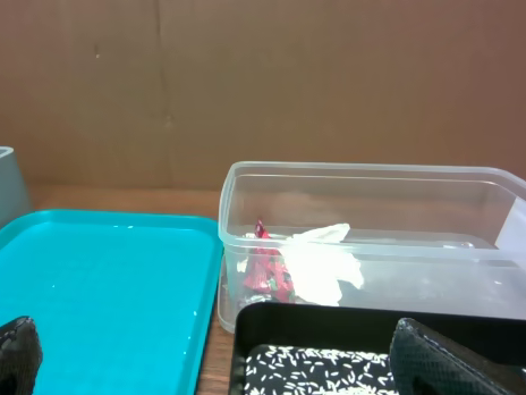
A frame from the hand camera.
the black tray near <525, 344> L-R distance from jaws - Right 24.7cm
the black tray near <525, 344> vert. offset from the gripper axis, wrist cam - Down 15.1cm
jaw tips to the black tray near <525, 344> forward along the tool axis - 14.7cm
